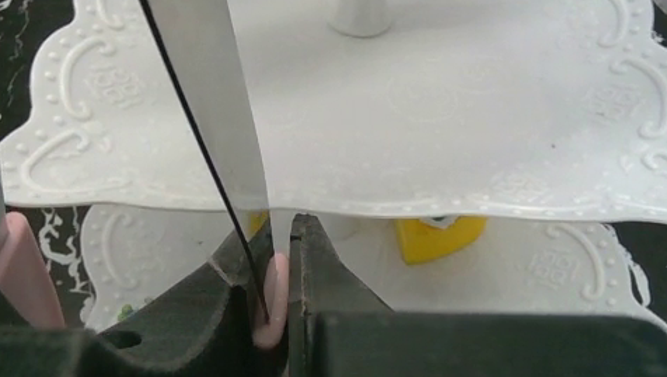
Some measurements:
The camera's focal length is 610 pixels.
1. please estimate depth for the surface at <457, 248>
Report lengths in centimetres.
Roughly 30.8 cm from the viewpoint.
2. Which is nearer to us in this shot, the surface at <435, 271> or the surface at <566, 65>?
The surface at <566, 65> sits closer.
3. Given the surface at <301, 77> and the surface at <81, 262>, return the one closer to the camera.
The closer one is the surface at <301, 77>.
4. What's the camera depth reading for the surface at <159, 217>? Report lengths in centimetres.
About 30.6 cm.
